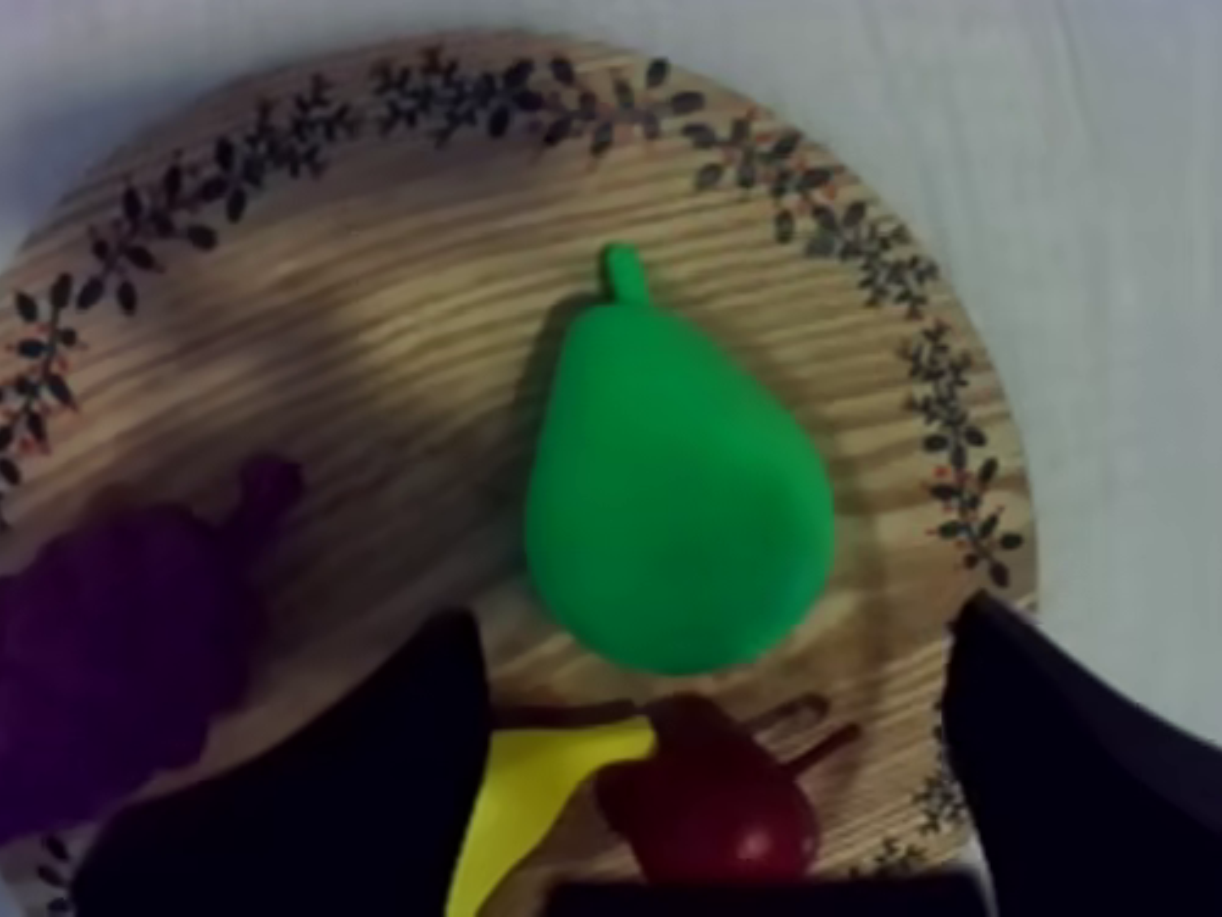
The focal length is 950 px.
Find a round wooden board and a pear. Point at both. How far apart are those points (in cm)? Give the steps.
Round wooden board: pixel (301, 281), depth ≈ 21.2 cm
Pear: pixel (681, 491), depth ≈ 19.6 cm
Offset across the image ≈ 10.6 cm
Depth offset = 21.2 − 19.6 = 1.6 cm
Straight-line distance = √(offset across the image² + depth offset²) = √(10.6² + 1.6²) = 10.7 cm
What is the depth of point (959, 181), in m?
0.27
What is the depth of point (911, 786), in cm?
28.6
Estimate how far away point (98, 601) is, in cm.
15.9
